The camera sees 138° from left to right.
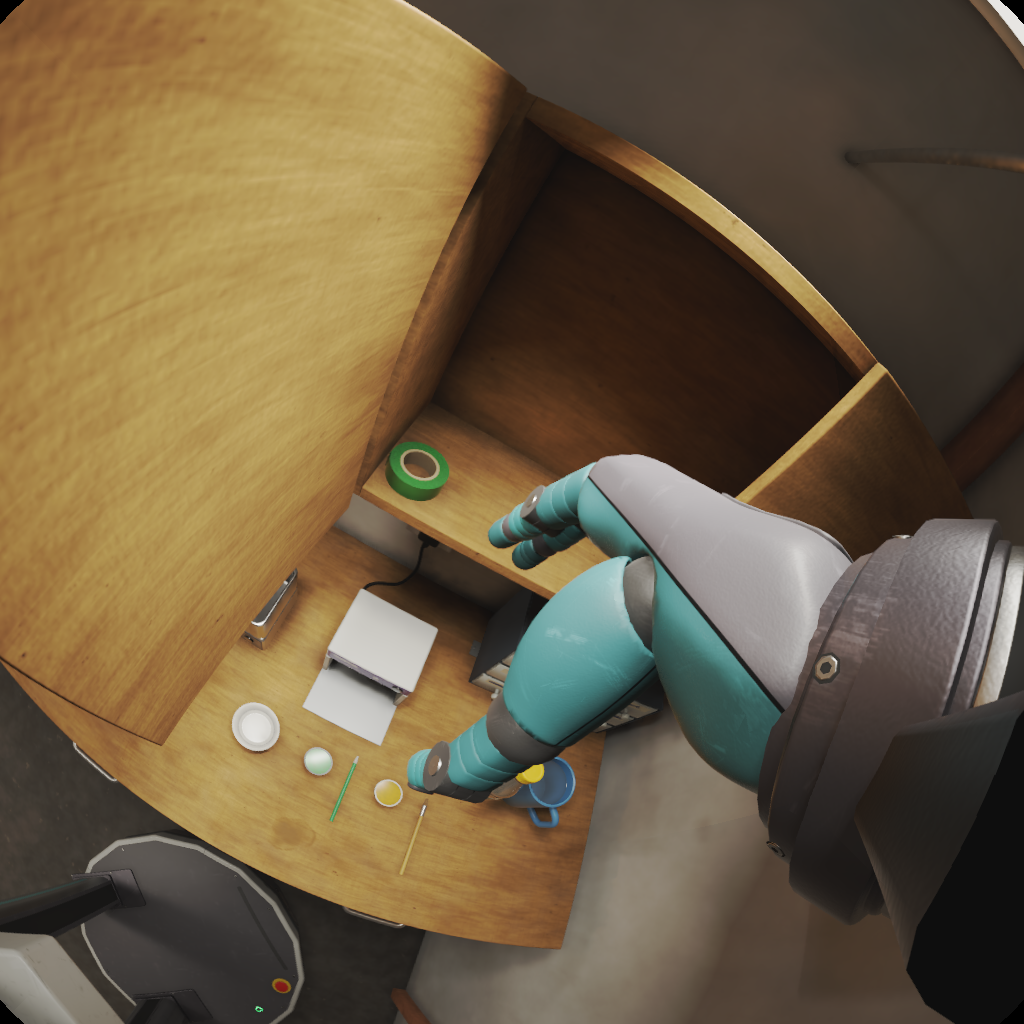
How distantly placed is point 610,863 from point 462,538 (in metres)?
0.66

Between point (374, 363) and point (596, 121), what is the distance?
1.010 ft

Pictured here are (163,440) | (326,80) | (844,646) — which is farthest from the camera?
(163,440)

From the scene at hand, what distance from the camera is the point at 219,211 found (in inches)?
2.72

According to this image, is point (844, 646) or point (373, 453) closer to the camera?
point (844, 646)

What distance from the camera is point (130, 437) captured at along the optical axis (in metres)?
0.09

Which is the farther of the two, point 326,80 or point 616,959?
point 616,959

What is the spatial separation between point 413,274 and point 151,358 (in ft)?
0.51

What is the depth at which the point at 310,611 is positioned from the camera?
2.058 feet

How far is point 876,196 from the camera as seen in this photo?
218 mm

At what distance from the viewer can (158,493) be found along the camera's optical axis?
0.11 meters

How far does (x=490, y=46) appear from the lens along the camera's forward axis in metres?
0.22

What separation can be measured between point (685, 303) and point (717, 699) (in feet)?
1.33

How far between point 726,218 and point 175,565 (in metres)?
0.32

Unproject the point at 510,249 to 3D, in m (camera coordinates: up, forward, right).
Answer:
(0.258, 0.364, -0.001)

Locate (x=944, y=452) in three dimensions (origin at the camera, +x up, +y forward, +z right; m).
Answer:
(0.077, 0.344, 0.559)

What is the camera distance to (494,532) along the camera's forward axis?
198mm

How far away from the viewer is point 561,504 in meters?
0.15

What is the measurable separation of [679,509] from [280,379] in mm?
156

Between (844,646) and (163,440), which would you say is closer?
(844,646)

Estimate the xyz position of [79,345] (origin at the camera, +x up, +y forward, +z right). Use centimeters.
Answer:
(3.7, 5.4, -9.5)

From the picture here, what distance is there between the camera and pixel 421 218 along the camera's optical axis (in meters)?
0.16

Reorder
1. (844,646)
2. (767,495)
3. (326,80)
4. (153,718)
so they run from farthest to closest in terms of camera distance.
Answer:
1. (767,495)
2. (153,718)
3. (326,80)
4. (844,646)
